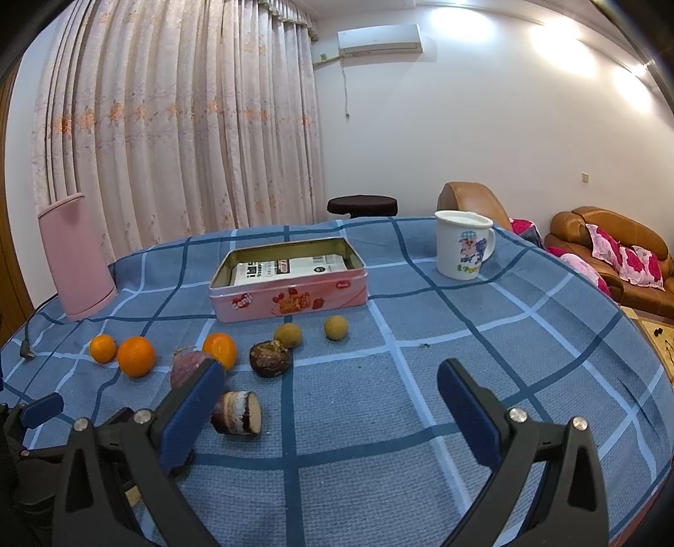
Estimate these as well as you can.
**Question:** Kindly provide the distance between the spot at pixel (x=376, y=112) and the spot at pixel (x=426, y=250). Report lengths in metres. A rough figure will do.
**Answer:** Straight line: 2.34 metres.

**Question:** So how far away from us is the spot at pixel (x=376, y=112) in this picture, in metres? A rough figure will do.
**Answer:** 2.08 metres or so.

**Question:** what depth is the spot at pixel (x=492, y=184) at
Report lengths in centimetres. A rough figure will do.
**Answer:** Depth: 198 centimetres.

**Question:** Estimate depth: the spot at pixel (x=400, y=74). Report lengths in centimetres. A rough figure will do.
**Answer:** 179 centimetres, roughly.

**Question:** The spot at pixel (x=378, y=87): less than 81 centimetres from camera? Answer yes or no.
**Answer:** No.

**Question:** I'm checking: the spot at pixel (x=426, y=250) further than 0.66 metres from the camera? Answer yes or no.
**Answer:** No.

